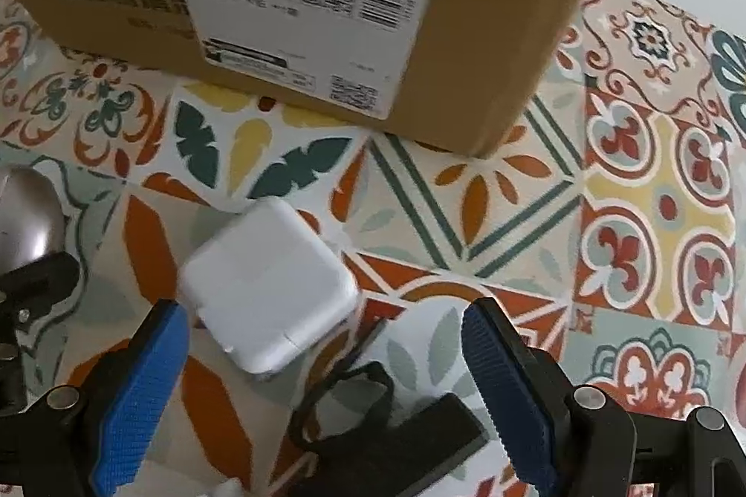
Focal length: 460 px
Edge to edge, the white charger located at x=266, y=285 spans 44 mm.
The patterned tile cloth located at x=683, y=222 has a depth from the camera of 160 mm.
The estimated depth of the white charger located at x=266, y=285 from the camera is 135 mm.
